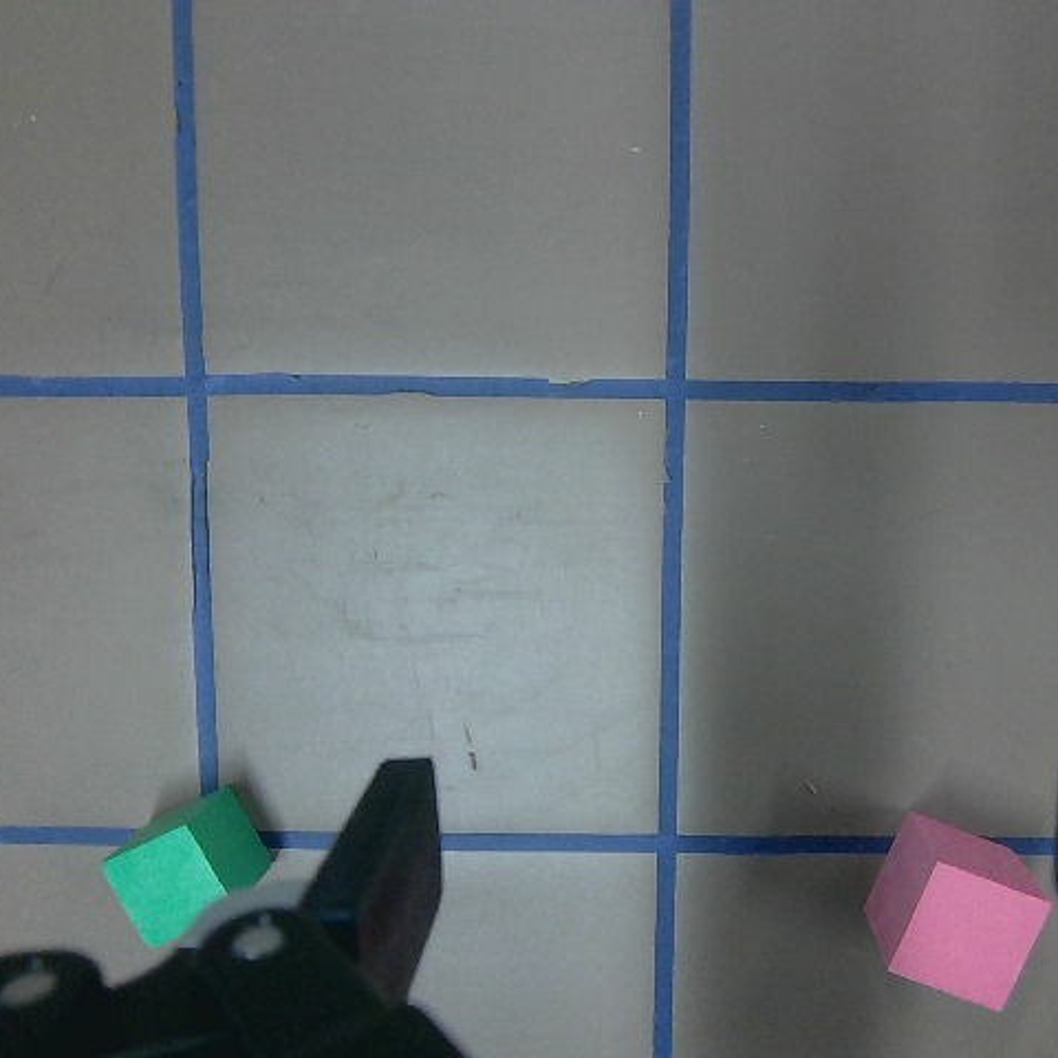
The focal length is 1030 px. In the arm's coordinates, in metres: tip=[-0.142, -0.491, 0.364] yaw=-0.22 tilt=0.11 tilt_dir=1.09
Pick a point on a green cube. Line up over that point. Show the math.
Green cube: at (201, 854)
Going straight down, the gripper lands at: (692, 530)
Offset right in the image ≈ -0.235 m
Offset up in the image ≈ -0.143 m
Image right, in the arm's axes = (cos(yaw), sin(yaw)) = (cos(-0.22), sin(-0.22)) = (0.976, -0.218)
Image up, in the arm's axes = (-sin(yaw), cos(yaw)) = (0.218, 0.976)
Move = offset right × image right + offset up × image up = -0.235 × (0.976, -0.218) + (-0.143) × (0.218, 0.976) = (-0.261, -0.088) m
New position = tip + move = (-0.142, -0.491) + (-0.261, -0.088) = (-0.403, -0.579) m
Distance to move = √((-0.261)² + (-0.088)²) = 0.275 m
Lined up before the move (within 0.02 m)? 0.275 ≥ 0.02, so no
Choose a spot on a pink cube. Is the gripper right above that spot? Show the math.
Pink cube: at (955, 909)
Going straight down, the gripper lands at: (692, 530)
Offset right in the image ≈ 0.118 m
Offset up in the image ≈ -0.173 m
Image right, in the arm's axes = (cos(yaw), sin(yaw)) = (cos(-0.22), sin(-0.22)) = (0.976, -0.218)
Image up, in the arm's axes = (-sin(yaw), cos(yaw)) = (0.218, 0.976)
Move = offset right × image right + offset up × image up = 0.118 × (0.976, -0.218) + (-0.173) × (0.218, 0.976) = (0.077, -0.195) m
New position = tip + move = (-0.142, -0.491) + (0.077, -0.195) = (-0.065, -0.686) m
Distance to move = √(0.077² + (-0.195)²) = 0.210 m
Lined up (within 0.02 m)? 0.210 ≥ 0.02, so no
